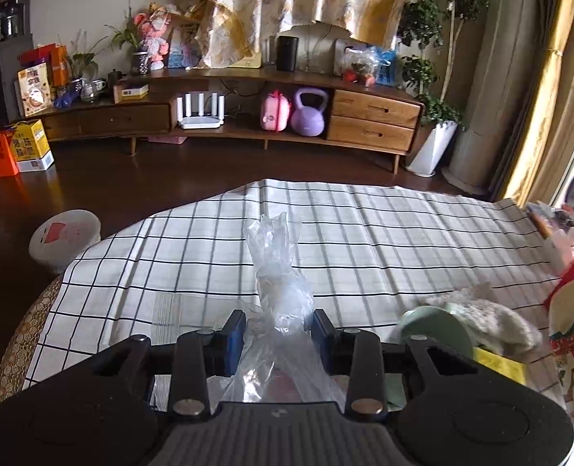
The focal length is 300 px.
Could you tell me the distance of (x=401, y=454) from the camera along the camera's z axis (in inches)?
1.66

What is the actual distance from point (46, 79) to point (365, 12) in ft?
6.328

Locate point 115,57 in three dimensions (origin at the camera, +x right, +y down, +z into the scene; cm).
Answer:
(-103.9, -109.5, 142.1)

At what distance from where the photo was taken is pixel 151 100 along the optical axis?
4.550 ft

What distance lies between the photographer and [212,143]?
68.87 inches

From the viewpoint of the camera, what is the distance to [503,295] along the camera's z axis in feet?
1.261

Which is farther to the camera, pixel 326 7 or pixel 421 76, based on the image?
pixel 421 76

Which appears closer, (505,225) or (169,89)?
(505,225)

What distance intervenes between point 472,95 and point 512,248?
59.31 inches

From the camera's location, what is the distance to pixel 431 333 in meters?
0.267

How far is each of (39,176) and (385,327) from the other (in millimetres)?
1954

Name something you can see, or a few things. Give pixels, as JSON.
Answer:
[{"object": "yellow scrap", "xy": [499, 366]}, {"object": "clear plastic bag", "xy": [277, 291]}]

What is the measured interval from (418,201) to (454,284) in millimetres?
214

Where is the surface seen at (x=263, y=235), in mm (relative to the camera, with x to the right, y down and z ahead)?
(-14, 2, 183)

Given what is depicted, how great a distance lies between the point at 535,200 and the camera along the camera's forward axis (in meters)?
1.427

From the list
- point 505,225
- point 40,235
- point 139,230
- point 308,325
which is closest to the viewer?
point 308,325

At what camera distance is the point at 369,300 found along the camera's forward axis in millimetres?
358

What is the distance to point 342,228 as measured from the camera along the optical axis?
1.512 ft
